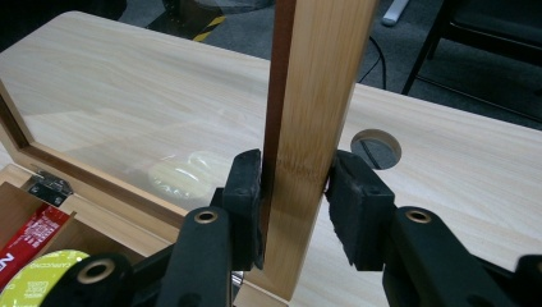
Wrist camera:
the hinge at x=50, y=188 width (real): 1.8 cm
